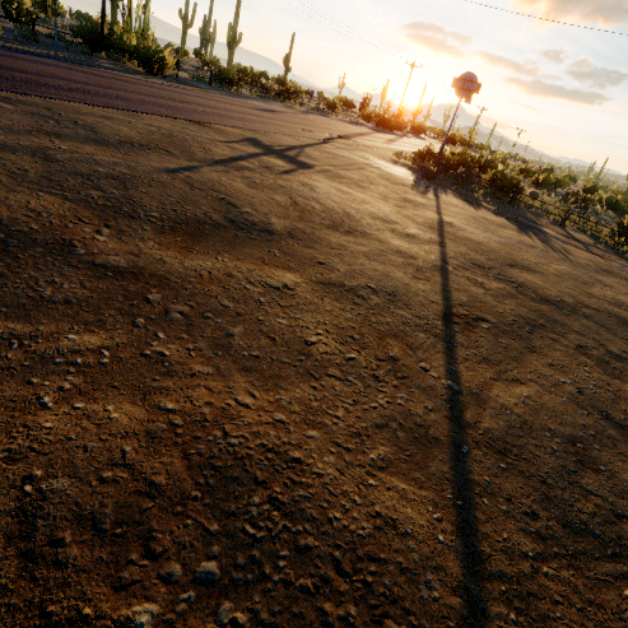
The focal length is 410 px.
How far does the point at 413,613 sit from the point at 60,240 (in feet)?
15.5

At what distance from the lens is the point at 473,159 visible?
2782 centimetres

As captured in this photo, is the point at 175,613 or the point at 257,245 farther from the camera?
the point at 257,245

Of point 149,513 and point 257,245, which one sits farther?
point 257,245

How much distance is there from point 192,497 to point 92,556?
0.55 m

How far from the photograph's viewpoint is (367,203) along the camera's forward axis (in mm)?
10093

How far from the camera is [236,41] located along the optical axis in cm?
3946

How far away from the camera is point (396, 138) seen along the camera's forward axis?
37.9m

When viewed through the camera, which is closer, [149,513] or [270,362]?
[149,513]

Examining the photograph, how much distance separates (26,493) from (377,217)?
8.21 m

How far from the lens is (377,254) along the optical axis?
7163 millimetres

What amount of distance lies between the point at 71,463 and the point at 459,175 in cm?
2064

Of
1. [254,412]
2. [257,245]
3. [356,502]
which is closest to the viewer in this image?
[356,502]

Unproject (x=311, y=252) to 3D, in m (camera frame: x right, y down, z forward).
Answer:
(-0.01, -0.97, 6.44)

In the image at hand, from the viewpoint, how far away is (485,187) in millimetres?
19914

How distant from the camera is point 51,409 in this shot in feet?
9.29

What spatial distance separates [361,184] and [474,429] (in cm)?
974

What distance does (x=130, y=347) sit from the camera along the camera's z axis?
11.7ft

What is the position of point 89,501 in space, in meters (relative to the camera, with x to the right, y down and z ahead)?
(-1.22, 1.03, 2.36)

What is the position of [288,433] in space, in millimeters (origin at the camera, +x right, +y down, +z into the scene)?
(-180, 904, 3113)

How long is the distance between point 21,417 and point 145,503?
1.02 metres

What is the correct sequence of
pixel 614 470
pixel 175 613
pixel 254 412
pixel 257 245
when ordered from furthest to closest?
pixel 257 245, pixel 614 470, pixel 254 412, pixel 175 613

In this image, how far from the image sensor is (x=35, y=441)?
2.59 metres
